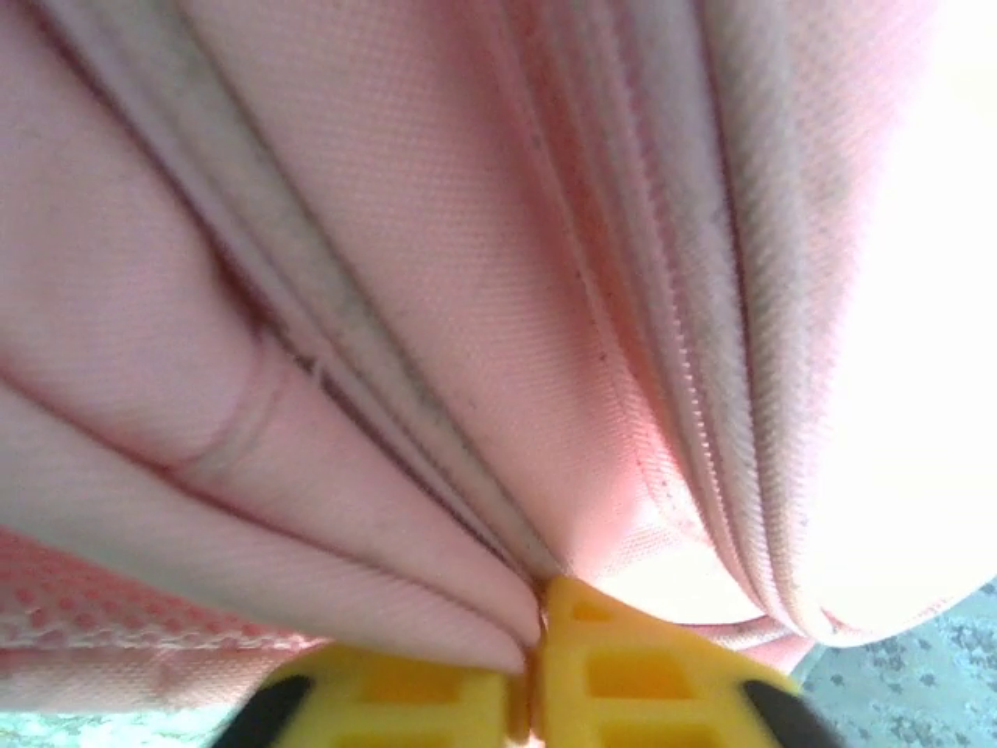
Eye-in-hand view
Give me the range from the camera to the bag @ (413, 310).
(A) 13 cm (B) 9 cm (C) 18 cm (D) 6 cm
D
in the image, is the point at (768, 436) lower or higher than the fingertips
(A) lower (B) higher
B
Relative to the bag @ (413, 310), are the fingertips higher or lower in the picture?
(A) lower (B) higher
A
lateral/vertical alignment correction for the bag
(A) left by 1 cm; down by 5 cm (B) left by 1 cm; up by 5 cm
B
